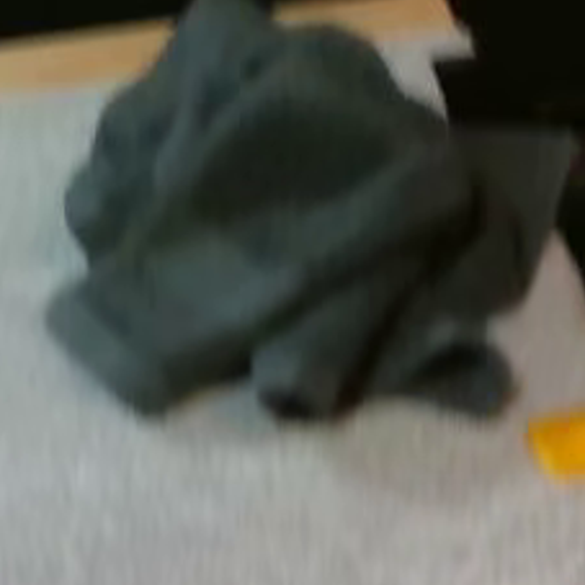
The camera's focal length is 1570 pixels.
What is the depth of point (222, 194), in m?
0.563
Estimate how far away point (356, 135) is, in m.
0.557
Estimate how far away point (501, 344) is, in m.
0.546
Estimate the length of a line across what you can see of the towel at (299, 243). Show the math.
Real size ≈ 17.0 cm
Edges: (88, 159), (488, 318)
Size in pixels = √((488 − 88)² + (318 − 159)²) = 430 px
